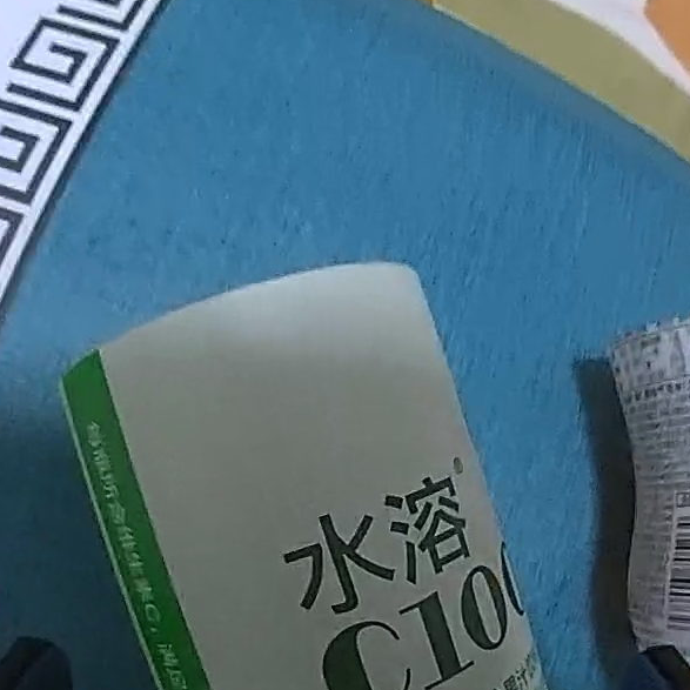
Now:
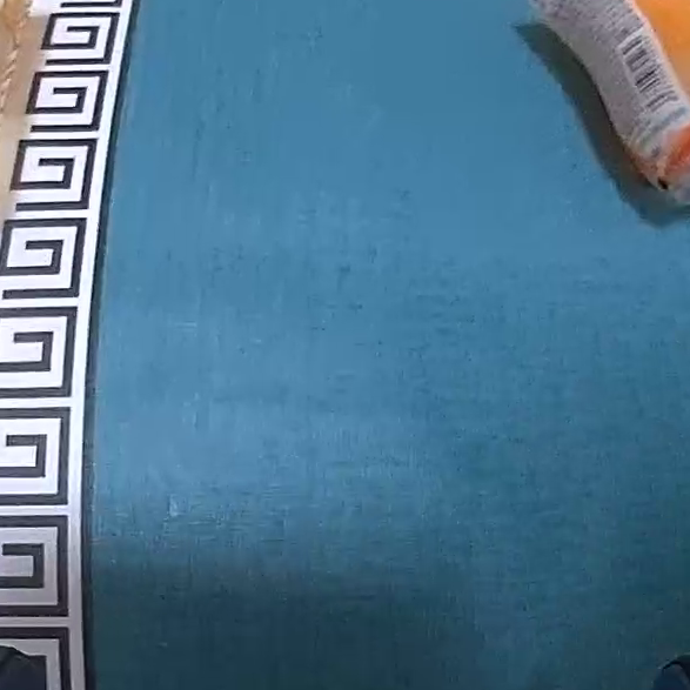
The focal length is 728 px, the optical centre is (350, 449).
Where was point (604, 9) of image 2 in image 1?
[688, 448]
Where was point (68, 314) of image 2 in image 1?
out of view
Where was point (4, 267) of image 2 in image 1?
out of view
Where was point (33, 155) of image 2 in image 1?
out of view
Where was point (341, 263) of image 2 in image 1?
out of view
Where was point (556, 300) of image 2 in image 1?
out of view
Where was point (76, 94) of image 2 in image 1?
out of view
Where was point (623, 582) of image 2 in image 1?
out of view
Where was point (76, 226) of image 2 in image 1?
out of view
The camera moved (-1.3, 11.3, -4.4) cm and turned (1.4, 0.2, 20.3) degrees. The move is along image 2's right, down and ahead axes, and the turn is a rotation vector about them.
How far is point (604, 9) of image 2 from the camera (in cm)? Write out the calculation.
Match in image 1: (688, 448)
Lens distortion: too large to triangulate
Depth ≈ 18.3 cm
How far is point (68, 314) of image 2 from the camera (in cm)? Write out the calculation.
Match in image 1: out of view, so can't triangulate
Depth ≈ 16.2 cm
